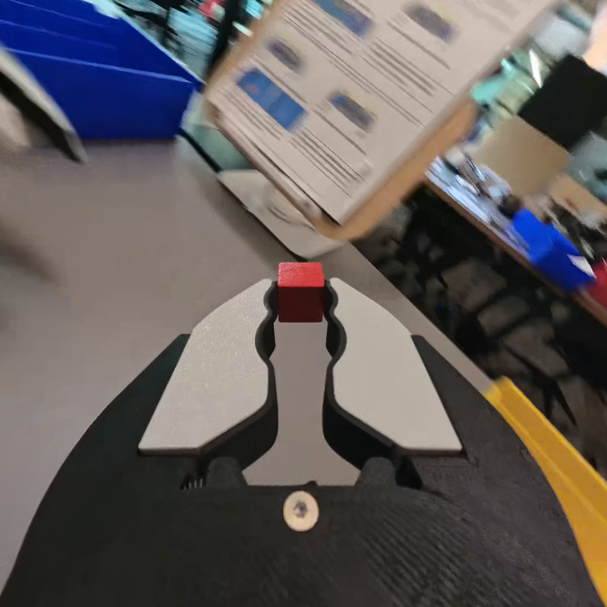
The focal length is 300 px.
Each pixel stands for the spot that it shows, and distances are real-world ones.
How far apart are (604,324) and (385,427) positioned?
166.8 centimetres

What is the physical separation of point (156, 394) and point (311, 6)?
541mm

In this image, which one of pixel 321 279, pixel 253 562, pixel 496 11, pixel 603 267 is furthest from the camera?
pixel 603 267

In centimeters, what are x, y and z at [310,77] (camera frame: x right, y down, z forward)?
(1.0, -30.5, 40.5)

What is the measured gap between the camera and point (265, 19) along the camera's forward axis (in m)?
0.426

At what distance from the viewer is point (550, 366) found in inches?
102.21

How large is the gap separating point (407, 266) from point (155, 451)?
2.409 m

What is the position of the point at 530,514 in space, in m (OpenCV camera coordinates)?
(0.040, 0.037, 0.054)

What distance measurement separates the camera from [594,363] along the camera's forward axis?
1.617 meters

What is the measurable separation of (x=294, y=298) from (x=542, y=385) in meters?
2.438

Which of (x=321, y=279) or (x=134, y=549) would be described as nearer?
(x=134, y=549)

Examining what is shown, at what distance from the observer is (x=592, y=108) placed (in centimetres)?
111.4

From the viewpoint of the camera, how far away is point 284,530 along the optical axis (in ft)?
0.158

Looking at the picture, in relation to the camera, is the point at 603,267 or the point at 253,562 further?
the point at 603,267

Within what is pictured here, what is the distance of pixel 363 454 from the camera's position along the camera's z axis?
0.070 meters

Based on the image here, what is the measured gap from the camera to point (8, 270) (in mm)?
262

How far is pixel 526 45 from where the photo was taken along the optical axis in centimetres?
463.7

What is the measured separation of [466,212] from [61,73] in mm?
1464

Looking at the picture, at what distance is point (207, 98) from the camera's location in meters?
0.447

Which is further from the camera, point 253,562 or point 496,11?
point 496,11

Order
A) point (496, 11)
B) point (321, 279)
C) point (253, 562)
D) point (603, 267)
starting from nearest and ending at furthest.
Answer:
point (253, 562) < point (321, 279) < point (496, 11) < point (603, 267)

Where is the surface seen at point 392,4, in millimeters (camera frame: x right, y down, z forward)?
(112, -376, 377)

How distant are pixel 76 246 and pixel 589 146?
6663 millimetres
